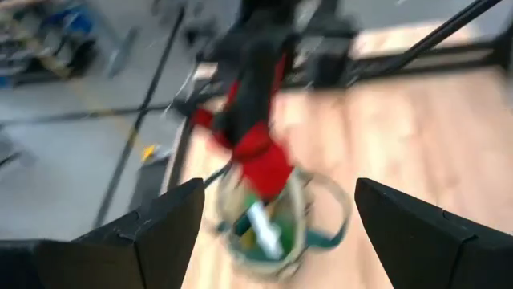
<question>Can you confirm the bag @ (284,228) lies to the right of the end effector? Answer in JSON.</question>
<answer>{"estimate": true}</answer>
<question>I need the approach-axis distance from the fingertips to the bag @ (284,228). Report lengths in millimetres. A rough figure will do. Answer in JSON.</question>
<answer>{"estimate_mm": 228}</answer>
